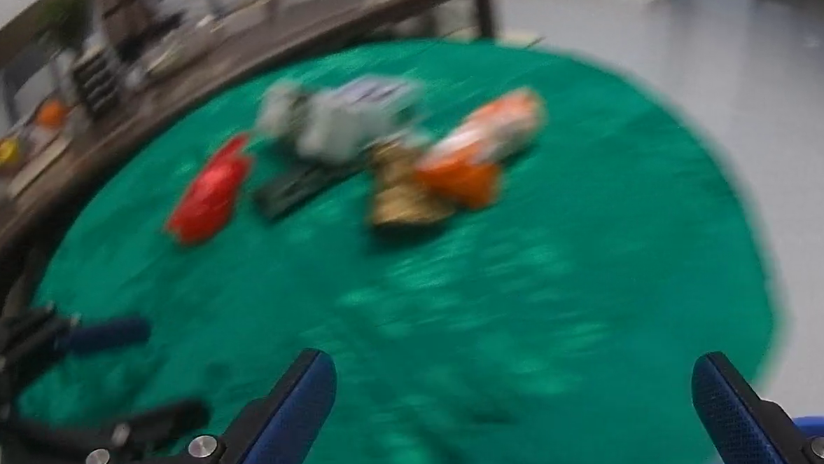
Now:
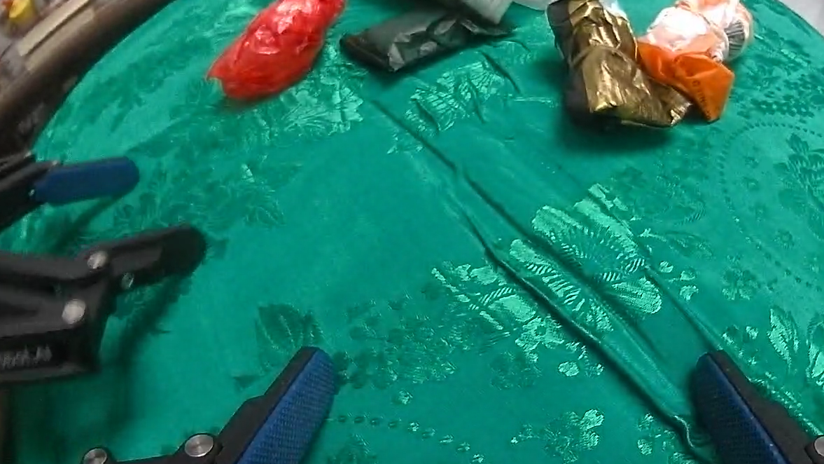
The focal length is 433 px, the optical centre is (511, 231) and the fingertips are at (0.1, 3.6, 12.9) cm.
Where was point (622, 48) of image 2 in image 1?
[402, 175]
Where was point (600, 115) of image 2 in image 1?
[386, 226]
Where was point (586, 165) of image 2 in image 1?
[382, 262]
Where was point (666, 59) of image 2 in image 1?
[432, 176]
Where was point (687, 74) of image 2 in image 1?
[451, 181]
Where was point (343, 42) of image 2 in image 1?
[252, 194]
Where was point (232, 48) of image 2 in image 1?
[178, 212]
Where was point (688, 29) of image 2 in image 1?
[456, 146]
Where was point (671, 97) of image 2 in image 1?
[448, 198]
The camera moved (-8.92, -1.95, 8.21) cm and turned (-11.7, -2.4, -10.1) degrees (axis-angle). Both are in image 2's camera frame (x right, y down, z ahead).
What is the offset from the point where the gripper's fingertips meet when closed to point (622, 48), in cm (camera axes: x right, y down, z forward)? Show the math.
In image 1: (402, 175)
Lens distortion: large, but it has little effect on this depth
Corrected for the turn = (402, 175) rotated by (11.7, 2.4, 10.1) degrees = (436, 65)
Shift in x = 436 - 622 = -186 px
Pixels from centre = 436 - 511 = -75 px
Depth = (focal length * move right - pixels from centre * move ahead) / shift = (433 * (-8.92) - (-75) * 8.21) / (-186) = (-3862.36 - (-615.75)) / (-186) = -3246.61 / (-186) = 17.5 cm
Right of the camera: about 4.9 cm
Down from the camera: about -8.1 cm
Offset = (right, down, depth) - fingertips = (4.9, -8.1, 17.5) - (0.1, 3.6, 12.9) = (4.8, -11.7, 4.6) cm
Between the fingers? no
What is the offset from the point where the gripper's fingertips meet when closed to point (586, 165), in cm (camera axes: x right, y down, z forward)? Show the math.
In image 1: (382, 262)
Lens distortion: small
Corrected for the turn = (382, 262) rotated by (11.7, 2.4, 10.1) degrees = (405, 152)
Shift in x = 405 - 586 = -181 px
Pixels from centre = 405 - 511 = -106 px
Depth = (focal length * move right - pixels from centre * move ahead) / shift = (433 * (-8.92) - (-106) * 8.21) / (-181) = (-3862.36 - (-870.26)) / (-181) = -2992.1 / (-181) = 16.5 cm
Right of the camera = (x - centre x) * depth / focal length = (586 - 511) * 16.5 / 433 = 2.9 cm
Down from the camera = (y - centre y) * depth / focal length = (165 - 231) * 16.5 / 433 = -2.5 cm
Offset = (right, down, depth) - fingertips = (2.9, -2.5, 16.5) - (0.1, 3.6, 12.9) = (2.8, -6.1, 3.6) cm
Between the fingers? no
